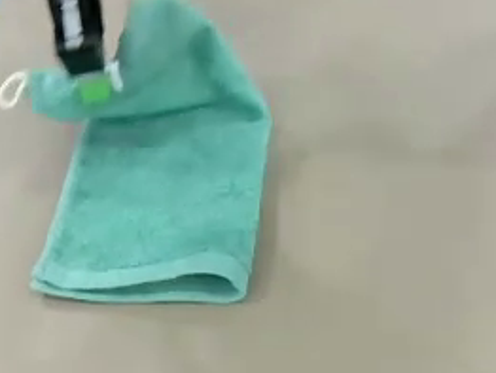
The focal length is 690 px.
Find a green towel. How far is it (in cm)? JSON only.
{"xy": [154, 222], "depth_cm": 53.3}
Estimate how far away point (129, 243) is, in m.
0.525
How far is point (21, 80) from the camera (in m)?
0.673
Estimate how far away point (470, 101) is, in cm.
56.6
